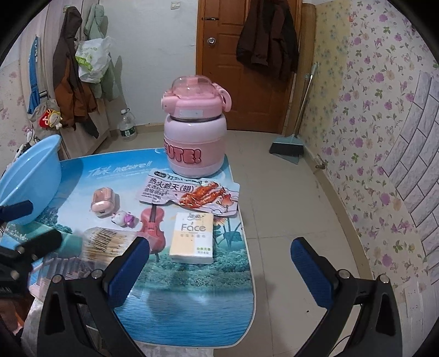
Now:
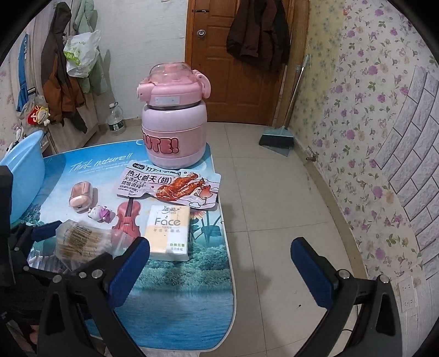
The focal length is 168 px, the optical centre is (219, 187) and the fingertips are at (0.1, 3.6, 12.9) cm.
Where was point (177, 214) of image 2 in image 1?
[202, 220]
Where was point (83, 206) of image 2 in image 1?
[105, 211]
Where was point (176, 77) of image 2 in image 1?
[199, 91]
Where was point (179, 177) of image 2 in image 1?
[201, 186]
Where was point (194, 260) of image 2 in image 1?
[218, 263]
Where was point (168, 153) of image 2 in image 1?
[190, 163]
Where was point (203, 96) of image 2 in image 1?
[224, 109]
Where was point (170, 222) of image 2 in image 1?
[196, 228]
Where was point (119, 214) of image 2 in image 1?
[143, 220]
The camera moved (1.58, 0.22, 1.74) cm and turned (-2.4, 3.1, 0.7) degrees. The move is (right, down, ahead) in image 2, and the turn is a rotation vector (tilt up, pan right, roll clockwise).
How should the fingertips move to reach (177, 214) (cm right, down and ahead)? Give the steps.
Same point in image 1: (202, 220)
Lens distortion: too large to triangulate
Estimated depth ≈ 17.8 cm
Right of the camera ≈ -4.6 cm
Down from the camera ≈ 2.9 cm
From the fingertips = (right, down, depth) - fingertips = (-4.6, 2.9, 17.8) - (0.1, 3.6, 12.9) = (-4.7, -0.7, 4.9) cm
If I closed now, would that point be between the fingertips? no
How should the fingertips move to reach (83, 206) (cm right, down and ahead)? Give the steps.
Same point in image 1: (105, 211)
Lens distortion: too large to triangulate
Estimated depth ≈ 17.8 cm
Right of the camera ≈ -19.3 cm
Down from the camera ≈ 2.7 cm
From the fingertips = (right, down, depth) - fingertips = (-19.3, 2.7, 17.8) - (0.1, 3.6, 12.9) = (-19.4, -0.9, 4.9) cm
If I closed now, would that point be between the fingertips? no
